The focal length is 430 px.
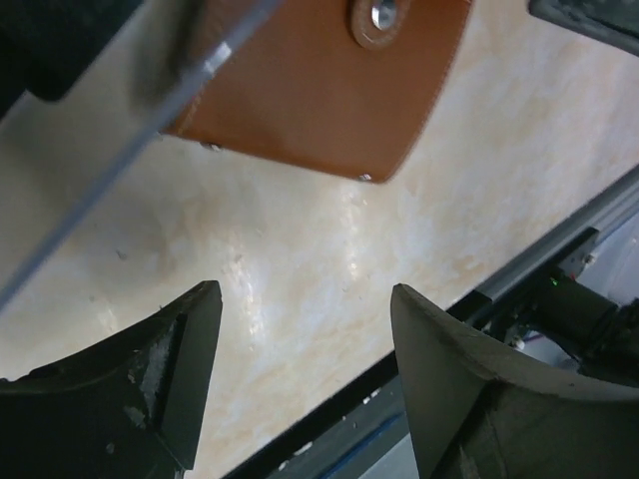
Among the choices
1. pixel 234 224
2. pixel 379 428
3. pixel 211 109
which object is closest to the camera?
pixel 211 109

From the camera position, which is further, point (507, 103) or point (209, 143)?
point (507, 103)

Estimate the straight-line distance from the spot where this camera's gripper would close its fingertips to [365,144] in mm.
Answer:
62

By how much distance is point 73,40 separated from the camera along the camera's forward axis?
10.0 cm

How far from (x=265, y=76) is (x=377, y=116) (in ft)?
0.17

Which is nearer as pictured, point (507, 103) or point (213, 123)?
point (213, 123)

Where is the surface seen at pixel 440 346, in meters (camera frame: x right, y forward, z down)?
(0.026, 0.094, 0.023)

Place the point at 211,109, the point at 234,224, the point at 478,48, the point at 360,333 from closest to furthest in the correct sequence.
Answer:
the point at 211,109, the point at 234,224, the point at 478,48, the point at 360,333

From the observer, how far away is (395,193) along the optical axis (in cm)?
21.8

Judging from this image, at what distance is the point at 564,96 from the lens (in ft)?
0.93

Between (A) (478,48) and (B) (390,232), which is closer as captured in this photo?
(A) (478,48)

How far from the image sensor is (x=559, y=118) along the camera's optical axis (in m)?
0.29

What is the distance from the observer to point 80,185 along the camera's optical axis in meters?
0.12

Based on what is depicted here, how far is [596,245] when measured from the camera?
521 mm

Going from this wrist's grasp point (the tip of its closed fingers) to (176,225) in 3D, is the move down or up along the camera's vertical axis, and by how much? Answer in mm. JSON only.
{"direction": "up", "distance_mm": 24}

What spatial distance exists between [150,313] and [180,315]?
5.9cm

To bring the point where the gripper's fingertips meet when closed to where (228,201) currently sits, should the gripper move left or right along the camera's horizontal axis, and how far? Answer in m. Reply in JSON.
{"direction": "left", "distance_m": 0.027}

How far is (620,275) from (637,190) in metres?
0.24

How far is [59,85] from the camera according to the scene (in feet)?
0.34

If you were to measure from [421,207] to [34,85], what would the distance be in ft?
0.62

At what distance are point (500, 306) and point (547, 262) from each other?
74 mm

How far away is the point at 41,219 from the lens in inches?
4.61

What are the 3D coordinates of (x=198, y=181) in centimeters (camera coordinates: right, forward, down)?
(-4.1, 14.3, -2.0)

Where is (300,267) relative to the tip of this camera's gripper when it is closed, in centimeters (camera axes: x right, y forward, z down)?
(-0.3, 5.1, -0.6)

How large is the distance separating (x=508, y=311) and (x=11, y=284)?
400 mm

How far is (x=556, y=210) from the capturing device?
38.0 cm

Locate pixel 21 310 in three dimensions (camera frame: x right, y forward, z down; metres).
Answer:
(-0.091, 0.126, 0.022)
